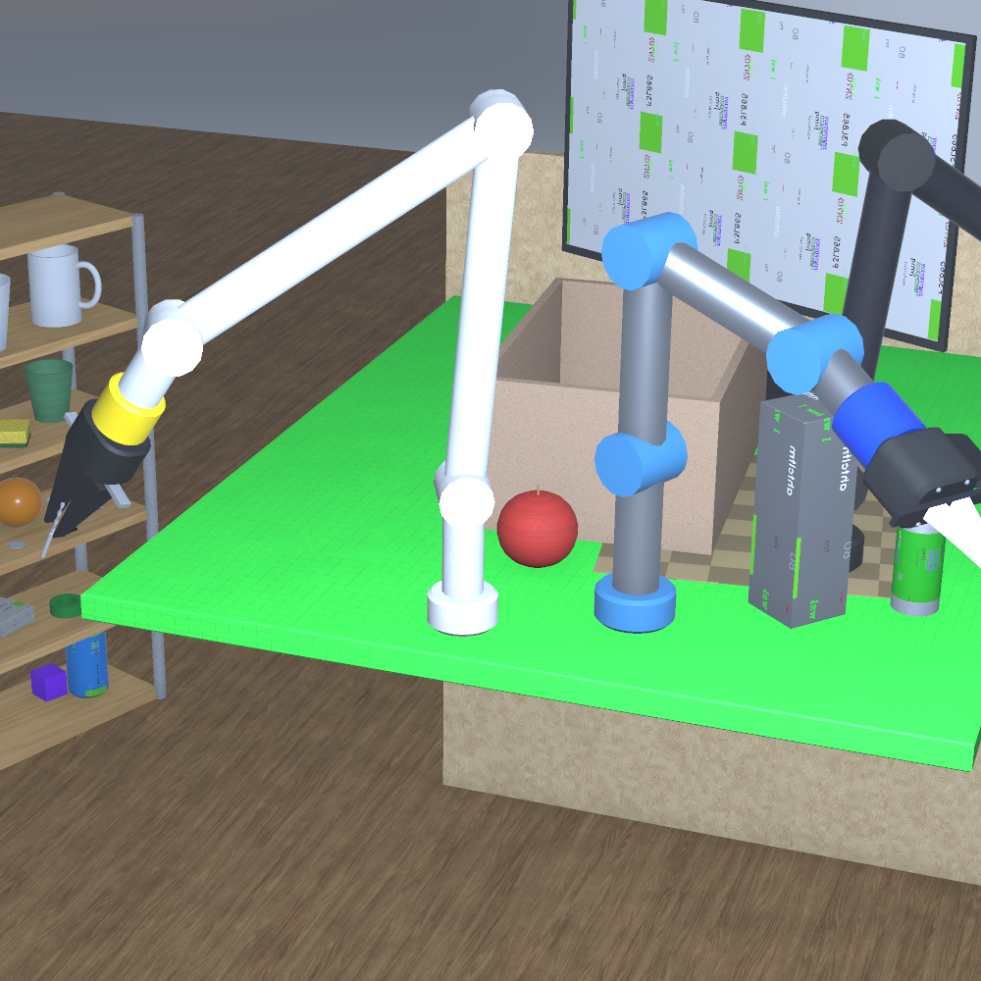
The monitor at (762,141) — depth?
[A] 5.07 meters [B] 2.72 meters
[B]
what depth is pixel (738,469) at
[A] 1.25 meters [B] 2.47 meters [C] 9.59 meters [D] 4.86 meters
[B]
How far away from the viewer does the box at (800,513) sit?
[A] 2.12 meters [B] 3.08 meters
[A]
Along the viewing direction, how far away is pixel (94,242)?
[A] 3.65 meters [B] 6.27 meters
[B]
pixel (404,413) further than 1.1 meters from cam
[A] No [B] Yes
[B]
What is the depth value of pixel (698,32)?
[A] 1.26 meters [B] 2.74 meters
[B]
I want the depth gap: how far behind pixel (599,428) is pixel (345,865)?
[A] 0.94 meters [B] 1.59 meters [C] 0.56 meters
[A]
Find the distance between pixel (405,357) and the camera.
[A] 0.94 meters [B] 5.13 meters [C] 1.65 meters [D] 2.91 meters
[D]
